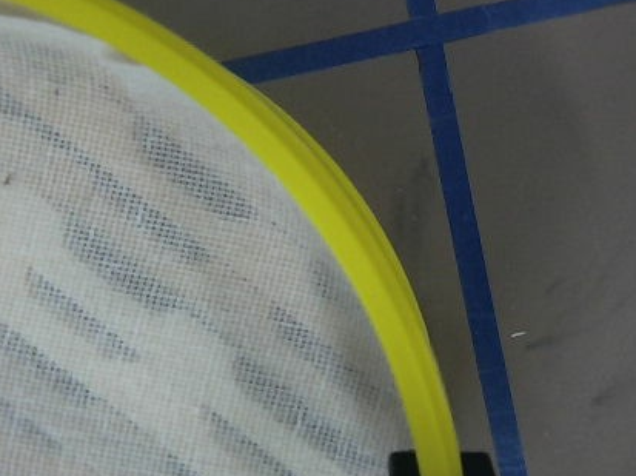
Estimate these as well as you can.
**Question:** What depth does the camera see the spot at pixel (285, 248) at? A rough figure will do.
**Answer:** 16 cm

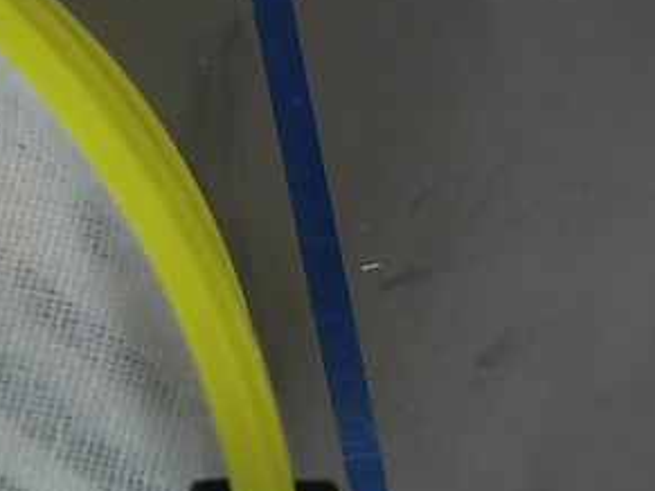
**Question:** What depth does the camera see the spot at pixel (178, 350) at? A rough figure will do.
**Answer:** 16 cm

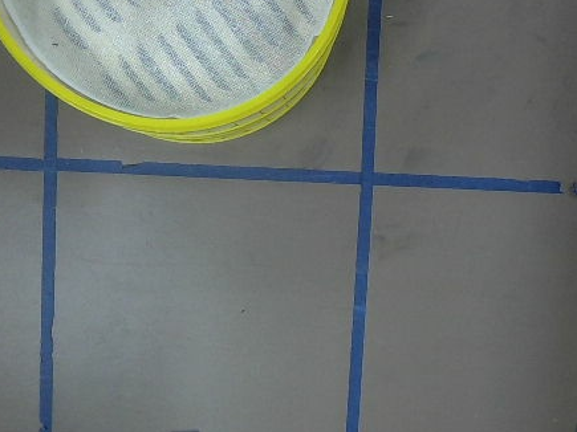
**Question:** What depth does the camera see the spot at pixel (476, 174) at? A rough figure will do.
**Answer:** 47 cm

